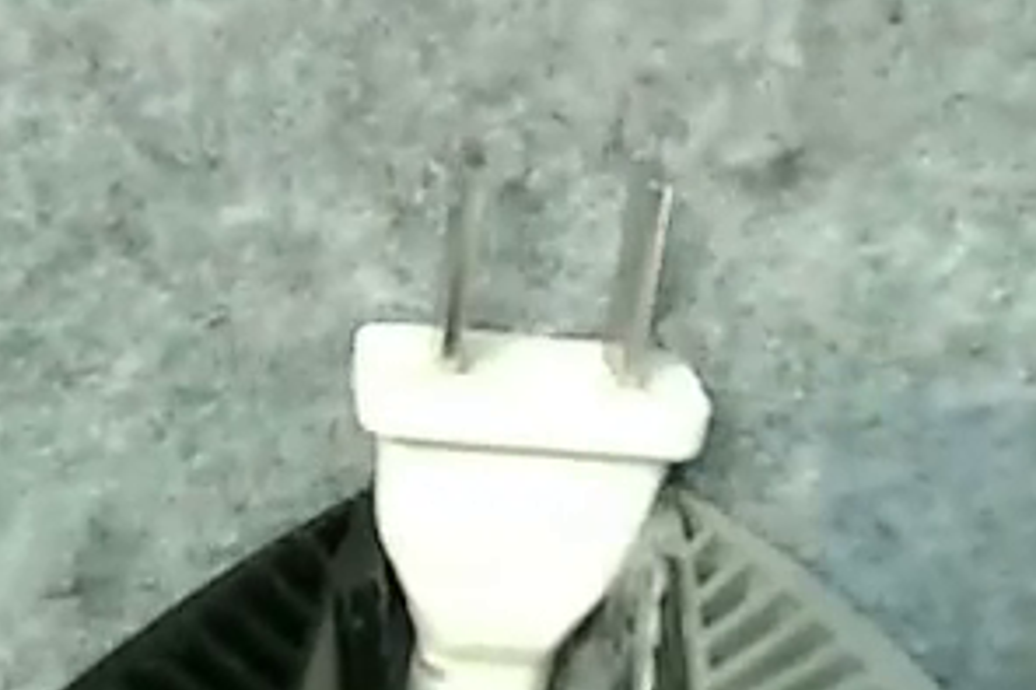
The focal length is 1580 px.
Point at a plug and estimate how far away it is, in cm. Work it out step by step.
Position in the image: (526, 450)
Endpoints: (374, 513), (663, 482)
Span in pixels = sqrt((663 - 374)^2 + (513 - 482)^2) = 291 px
Real span ≈ 2.2 cm
Depth = focal length * real span / span in pixels = 1580 * 2.2 / 291 = 11.9 cm
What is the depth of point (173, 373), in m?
0.118
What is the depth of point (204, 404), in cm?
11.8
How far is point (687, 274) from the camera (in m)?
0.118
